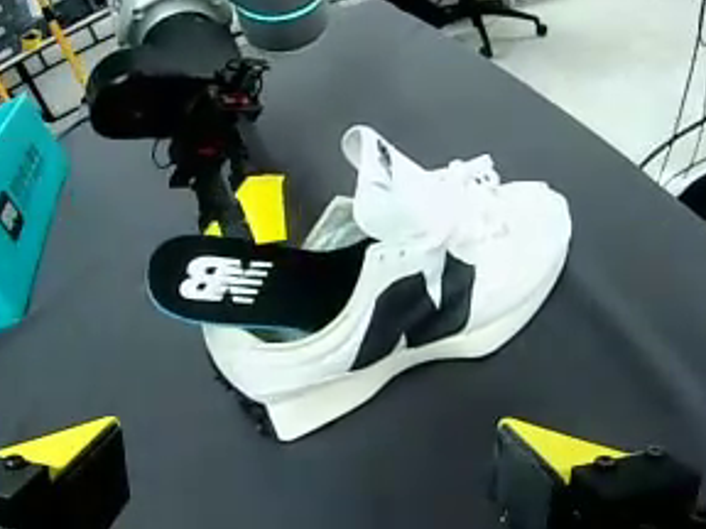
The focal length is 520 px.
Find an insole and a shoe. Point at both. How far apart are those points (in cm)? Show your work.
Insole: at (204, 280), depth ~ 29.5 cm
Shoe: at (459, 263), depth ~ 34.1 cm
Difference across the image ~ 16.2 cm
Depth difference = 34.1 - 29.5 = 4.6 cm
Distance = sqrt(difference across the image**2 + depth difference**2) = sqrt(16.2**2 + 4.6**2) = 16.8 cm
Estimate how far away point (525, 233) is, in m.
0.359
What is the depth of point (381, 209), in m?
0.307
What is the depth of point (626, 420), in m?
0.277
